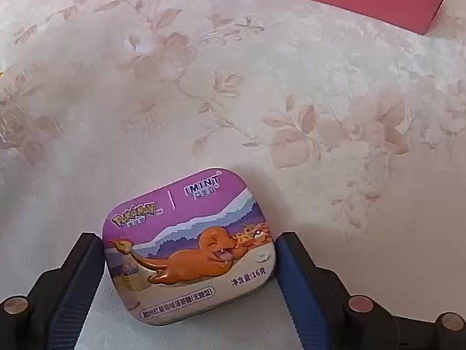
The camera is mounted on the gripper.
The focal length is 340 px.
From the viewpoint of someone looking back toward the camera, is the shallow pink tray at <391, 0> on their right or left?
Left.
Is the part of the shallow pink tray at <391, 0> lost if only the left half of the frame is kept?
Yes.
